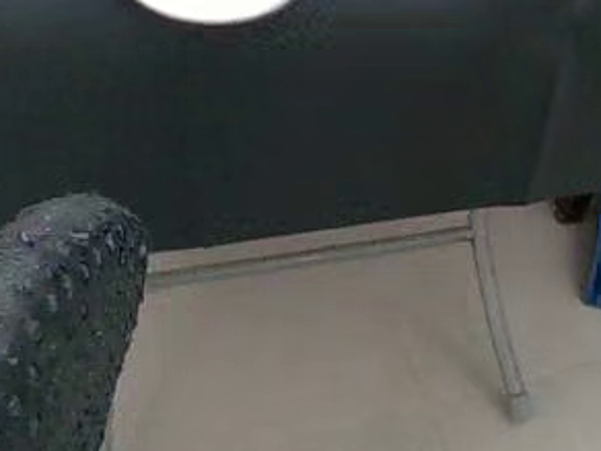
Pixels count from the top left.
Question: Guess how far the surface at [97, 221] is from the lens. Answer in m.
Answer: 0.090 m.

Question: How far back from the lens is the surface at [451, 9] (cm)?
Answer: 24.5 cm.

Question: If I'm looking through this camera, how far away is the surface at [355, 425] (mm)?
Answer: 903 mm.

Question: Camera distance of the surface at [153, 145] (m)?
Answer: 0.251 m.

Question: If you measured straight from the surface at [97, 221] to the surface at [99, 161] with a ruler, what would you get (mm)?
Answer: 166 mm.

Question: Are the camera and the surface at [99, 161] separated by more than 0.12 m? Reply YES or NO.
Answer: YES.

